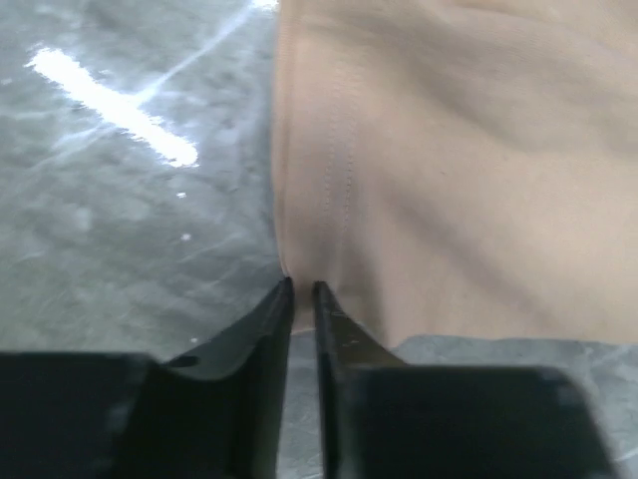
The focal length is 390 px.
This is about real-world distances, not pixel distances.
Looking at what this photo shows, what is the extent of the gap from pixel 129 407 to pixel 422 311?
0.143m

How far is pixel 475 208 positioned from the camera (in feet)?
0.484

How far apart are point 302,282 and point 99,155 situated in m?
0.082

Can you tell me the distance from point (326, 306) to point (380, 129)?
0.062 meters

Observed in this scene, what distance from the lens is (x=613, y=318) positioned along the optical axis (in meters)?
0.179

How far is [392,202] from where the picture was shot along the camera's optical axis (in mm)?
142

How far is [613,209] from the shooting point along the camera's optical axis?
0.156 metres

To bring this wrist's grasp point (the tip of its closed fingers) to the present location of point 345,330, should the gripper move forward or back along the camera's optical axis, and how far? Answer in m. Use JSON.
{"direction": "back", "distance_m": 0.055}

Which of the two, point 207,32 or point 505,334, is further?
point 505,334

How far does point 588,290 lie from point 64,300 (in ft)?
0.708

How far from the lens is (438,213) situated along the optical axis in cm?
14.6

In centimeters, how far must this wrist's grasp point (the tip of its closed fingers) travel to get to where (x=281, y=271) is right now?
1.0

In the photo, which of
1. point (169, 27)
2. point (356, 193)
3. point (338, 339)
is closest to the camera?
point (338, 339)

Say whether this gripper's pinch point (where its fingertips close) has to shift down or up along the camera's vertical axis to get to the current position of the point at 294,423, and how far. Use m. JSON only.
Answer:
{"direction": "down", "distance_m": 0.066}

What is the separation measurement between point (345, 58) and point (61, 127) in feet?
0.301

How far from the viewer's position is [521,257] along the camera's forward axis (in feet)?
0.522

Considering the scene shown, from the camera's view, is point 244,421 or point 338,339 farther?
point 338,339

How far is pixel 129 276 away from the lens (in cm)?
14.3

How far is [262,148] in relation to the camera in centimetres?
13.1

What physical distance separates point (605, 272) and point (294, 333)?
5.40 inches

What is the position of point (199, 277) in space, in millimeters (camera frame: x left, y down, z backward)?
(44, 13, -147)

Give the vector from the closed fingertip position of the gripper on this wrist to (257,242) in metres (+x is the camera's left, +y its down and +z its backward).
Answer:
(0.016, -0.017, 0.005)

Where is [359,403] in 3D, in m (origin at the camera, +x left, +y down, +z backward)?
(-0.003, 0.013, -0.032)

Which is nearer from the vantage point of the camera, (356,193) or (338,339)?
(338,339)

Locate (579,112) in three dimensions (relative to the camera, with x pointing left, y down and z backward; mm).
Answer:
(-91, -45, -133)

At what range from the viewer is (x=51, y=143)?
0.123 m

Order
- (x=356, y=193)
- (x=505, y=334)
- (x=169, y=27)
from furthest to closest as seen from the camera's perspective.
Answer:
(x=505, y=334) > (x=356, y=193) > (x=169, y=27)
